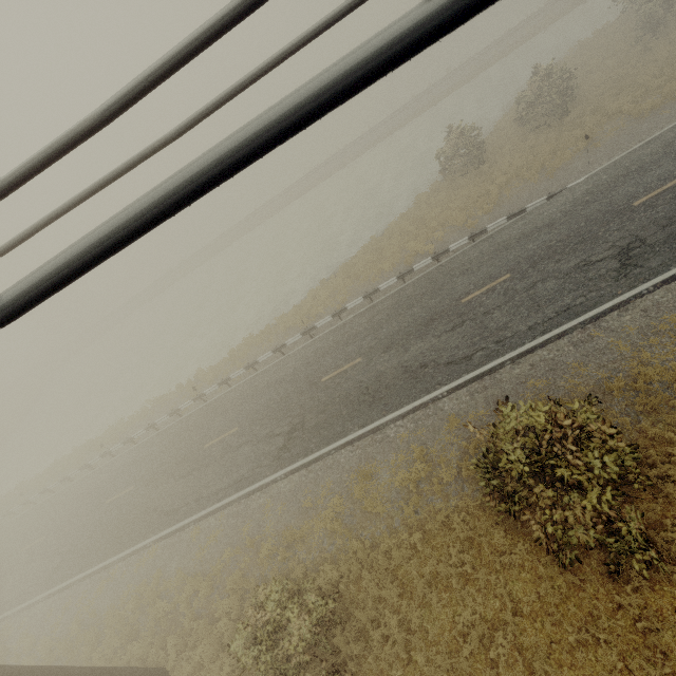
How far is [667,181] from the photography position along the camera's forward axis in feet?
43.6

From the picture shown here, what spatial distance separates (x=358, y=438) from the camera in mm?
13258

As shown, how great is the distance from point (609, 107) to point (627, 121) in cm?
225

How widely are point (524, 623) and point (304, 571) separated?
21.2ft

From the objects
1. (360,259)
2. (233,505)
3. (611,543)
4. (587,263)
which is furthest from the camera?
(360,259)

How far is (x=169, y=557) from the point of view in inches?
572

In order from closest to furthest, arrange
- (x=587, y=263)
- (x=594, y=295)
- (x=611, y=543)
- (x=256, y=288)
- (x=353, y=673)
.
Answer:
1. (x=611, y=543)
2. (x=353, y=673)
3. (x=594, y=295)
4. (x=587, y=263)
5. (x=256, y=288)

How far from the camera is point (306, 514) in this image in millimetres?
12375

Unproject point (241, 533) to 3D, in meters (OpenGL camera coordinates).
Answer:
(-3.81, -7.73, -13.33)

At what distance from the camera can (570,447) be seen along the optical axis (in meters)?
6.42

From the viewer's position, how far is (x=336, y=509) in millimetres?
11641

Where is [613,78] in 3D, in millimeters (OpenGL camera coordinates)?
(16815, 15847, -20656)

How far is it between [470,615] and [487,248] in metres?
14.3

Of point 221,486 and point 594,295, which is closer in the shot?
point 594,295

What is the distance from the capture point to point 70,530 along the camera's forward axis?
1938 cm

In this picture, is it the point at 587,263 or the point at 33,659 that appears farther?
the point at 33,659

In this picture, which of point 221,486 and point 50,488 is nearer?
point 221,486
